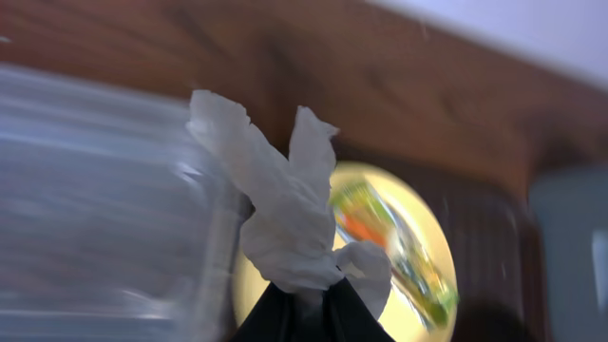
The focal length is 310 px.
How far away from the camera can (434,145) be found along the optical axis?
1.065ft

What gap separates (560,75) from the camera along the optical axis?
0.41m

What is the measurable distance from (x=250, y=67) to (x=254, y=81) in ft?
0.05

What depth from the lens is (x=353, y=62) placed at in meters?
0.32

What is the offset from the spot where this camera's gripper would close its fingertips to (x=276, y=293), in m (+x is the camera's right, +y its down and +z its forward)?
(-0.006, -0.005, -0.023)

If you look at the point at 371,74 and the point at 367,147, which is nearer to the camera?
the point at 367,147

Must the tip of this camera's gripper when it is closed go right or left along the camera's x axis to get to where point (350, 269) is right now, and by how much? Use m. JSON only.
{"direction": "right", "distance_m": 0.018}

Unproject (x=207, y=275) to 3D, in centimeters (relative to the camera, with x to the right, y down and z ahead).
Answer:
(-7.5, 7.9, 23.5)

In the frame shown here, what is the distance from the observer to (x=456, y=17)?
360 millimetres

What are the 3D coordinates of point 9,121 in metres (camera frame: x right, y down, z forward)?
(-0.219, -0.038, 0.226)

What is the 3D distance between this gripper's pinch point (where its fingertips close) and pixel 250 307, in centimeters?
15.3

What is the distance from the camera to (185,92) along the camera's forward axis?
268 millimetres

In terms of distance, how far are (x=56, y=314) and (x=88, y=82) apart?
175mm

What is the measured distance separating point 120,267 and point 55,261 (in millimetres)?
41

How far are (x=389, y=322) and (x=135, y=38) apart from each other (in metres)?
0.33

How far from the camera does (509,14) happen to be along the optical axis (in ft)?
1.19

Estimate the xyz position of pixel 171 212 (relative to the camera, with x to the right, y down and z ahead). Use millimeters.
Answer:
(-105, 31, 240)

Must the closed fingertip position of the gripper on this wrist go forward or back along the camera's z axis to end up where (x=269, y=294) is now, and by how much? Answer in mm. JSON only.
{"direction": "back", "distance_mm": 23}

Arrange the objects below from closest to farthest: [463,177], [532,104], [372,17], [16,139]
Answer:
[16,139] → [463,177] → [372,17] → [532,104]

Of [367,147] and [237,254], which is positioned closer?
[237,254]

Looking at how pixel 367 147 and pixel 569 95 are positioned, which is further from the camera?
pixel 569 95

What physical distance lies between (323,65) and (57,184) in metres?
0.25

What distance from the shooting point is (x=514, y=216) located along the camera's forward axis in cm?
32.3

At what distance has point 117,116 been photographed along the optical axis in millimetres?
247

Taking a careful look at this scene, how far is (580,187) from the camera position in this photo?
298 millimetres

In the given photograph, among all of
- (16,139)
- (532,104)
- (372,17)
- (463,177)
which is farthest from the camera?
(532,104)

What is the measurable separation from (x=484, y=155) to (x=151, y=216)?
1.108 ft
